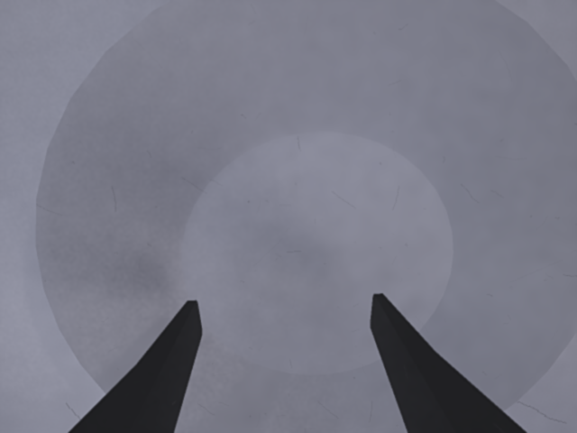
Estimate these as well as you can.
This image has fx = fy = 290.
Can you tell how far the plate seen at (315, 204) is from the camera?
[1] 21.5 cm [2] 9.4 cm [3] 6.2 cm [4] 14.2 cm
2
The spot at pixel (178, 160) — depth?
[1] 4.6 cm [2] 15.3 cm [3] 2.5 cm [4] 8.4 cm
4
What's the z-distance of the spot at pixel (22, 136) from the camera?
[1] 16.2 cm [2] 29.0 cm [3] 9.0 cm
3
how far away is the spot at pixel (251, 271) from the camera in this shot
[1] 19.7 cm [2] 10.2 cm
2
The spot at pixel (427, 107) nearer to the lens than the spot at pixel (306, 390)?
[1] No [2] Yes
2
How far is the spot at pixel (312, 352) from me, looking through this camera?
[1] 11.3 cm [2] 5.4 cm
1
